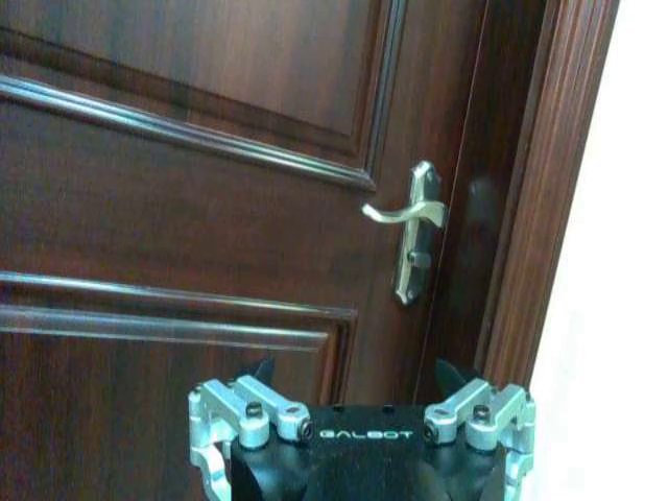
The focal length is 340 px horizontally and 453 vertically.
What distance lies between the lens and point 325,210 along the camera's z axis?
429 millimetres

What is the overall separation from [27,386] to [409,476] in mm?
430

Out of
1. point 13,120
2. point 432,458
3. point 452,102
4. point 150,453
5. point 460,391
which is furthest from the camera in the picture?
point 452,102

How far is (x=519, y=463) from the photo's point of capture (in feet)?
0.46

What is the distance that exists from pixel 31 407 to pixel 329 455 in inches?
15.96

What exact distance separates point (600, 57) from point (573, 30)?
42 millimetres

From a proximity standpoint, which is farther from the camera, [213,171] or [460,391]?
[213,171]

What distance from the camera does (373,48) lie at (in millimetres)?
416

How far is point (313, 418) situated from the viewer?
0.460ft

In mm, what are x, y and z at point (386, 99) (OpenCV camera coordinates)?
(60, -147, 433)

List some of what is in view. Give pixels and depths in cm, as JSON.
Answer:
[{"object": "handle", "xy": [408, 214], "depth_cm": 41.6}]

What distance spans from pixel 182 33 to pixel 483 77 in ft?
1.21

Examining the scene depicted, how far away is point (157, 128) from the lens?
0.35 m

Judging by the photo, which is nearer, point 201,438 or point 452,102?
point 201,438

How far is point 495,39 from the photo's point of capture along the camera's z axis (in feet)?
1.43

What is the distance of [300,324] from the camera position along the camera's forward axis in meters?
0.45

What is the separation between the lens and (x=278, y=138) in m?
0.40

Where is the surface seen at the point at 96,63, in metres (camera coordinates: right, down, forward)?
(-0.237, -0.138, 0.327)
